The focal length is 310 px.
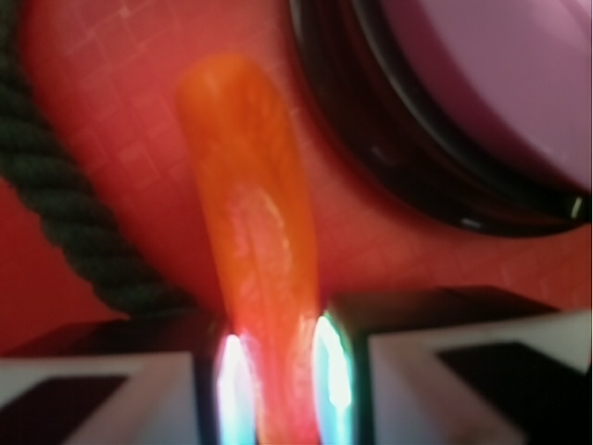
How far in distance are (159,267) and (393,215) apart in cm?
5.1

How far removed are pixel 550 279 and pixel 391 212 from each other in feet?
0.149

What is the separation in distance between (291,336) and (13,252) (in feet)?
0.209

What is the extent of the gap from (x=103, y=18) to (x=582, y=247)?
0.120 m

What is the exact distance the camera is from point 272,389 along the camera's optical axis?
6.3 cm

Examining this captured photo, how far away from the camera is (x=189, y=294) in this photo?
0.211ft

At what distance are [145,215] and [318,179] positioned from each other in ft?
0.120

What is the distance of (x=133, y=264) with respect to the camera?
0.060 metres

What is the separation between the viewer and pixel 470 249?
0.067 metres

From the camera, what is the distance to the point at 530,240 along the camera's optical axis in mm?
67

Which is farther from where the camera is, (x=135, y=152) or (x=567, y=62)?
(x=135, y=152)

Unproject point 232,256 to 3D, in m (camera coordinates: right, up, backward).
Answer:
(-0.010, -0.006, -0.061)

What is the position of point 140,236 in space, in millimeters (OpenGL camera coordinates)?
(-30, -2, -64)

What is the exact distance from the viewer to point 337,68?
46 mm

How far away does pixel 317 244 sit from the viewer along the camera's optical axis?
0.065m

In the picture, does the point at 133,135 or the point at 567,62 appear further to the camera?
the point at 133,135

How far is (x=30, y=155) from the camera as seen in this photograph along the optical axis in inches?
2.10

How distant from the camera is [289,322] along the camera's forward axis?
0.061 metres

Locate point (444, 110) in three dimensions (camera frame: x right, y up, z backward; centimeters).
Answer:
(2.1, 1.5, -3.8)

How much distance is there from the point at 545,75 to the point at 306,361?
0.060 meters

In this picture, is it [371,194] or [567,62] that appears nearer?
[567,62]
